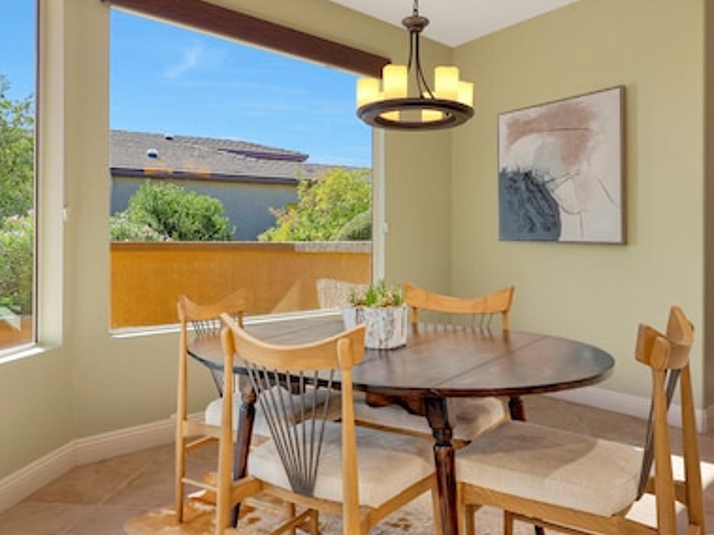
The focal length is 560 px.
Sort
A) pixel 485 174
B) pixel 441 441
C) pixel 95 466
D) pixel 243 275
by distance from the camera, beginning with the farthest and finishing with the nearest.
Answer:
pixel 485 174 → pixel 243 275 → pixel 95 466 → pixel 441 441

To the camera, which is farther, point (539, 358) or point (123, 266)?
point (123, 266)

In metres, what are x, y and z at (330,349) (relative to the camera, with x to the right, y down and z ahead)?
(-0.06, 0.20, 1.38)

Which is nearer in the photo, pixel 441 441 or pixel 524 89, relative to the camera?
pixel 441 441

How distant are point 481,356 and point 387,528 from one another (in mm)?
859

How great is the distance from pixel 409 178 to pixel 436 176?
0.29 meters

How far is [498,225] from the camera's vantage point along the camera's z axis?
4236 mm

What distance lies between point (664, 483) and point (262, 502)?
1.63m

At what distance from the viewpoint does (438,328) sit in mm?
2433

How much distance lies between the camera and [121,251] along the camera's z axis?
10.2 ft

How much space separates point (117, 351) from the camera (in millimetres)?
3053

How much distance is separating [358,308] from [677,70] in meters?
2.53

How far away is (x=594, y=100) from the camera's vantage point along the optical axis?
352 centimetres

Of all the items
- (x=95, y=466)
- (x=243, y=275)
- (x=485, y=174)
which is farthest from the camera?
(x=485, y=174)

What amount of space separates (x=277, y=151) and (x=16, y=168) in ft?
4.85

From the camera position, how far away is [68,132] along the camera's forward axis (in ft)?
9.30

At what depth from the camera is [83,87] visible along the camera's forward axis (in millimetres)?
2910

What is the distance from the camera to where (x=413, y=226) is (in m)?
4.39

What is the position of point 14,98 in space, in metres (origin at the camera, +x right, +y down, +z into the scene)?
(-1.51, -0.76, 2.66)

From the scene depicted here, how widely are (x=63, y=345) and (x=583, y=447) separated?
241 centimetres

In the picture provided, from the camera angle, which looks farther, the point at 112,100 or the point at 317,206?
the point at 317,206

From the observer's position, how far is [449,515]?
1.55 metres

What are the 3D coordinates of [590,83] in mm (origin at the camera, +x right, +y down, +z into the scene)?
(1566, -1226, 3573)
